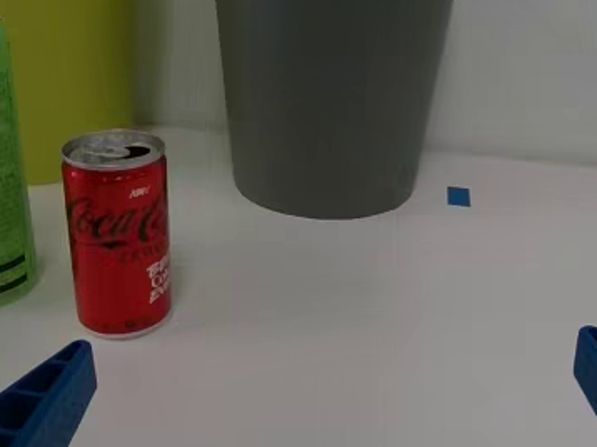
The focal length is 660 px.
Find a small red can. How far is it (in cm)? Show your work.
Location: (120, 237)
Opposite edges: (110, 130), (130, 334)
Apparent size = √((130 − 110)² + (334 − 130)²) = 205 px
Physical size ≈ 11.2 cm
Distance from the camera = focal length × physical size / apparent size = 660 × 11.2 / 205 = 36.1 cm
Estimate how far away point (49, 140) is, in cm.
51.9
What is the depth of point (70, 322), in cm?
36.9
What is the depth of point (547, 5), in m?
0.605
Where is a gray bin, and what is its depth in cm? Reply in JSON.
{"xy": [337, 59], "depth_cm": 45.4}
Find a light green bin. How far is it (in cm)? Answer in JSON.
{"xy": [39, 20], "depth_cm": 47.6}
